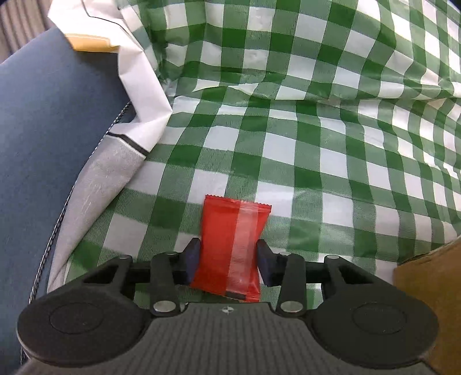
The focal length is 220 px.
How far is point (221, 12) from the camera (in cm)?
18.6
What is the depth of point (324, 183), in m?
0.194
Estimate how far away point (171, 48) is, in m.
0.221
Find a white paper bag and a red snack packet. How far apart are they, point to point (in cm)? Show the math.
White paper bag: at (141, 86), depth ~ 15.7 cm
Red snack packet: at (230, 230), depth ~ 14.2 cm
Gap across the image ~ 13.8 cm
Depth gap = 15.7 - 14.2 = 1.5 cm
Total distance = sqrt(gap across the image**2 + depth gap**2) = sqrt(13.8**2 + 1.5**2) = 13.9 cm
